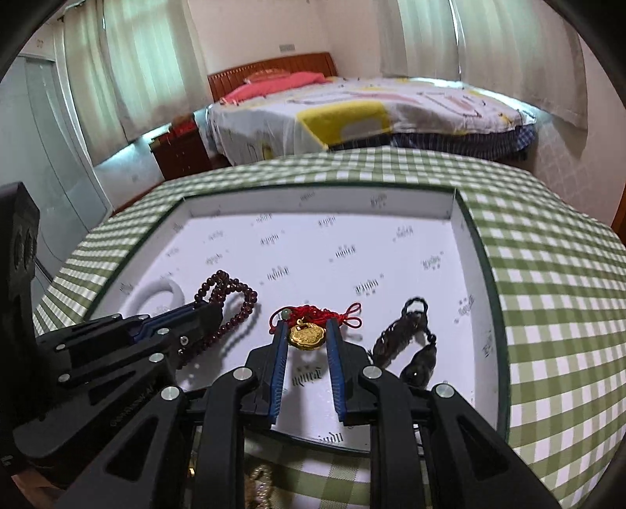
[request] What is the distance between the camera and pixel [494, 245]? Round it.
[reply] 17 cm.
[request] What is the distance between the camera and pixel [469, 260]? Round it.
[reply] 15 cm.
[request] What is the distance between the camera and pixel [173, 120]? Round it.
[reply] 162 cm.
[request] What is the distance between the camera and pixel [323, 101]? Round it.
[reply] 50 cm.
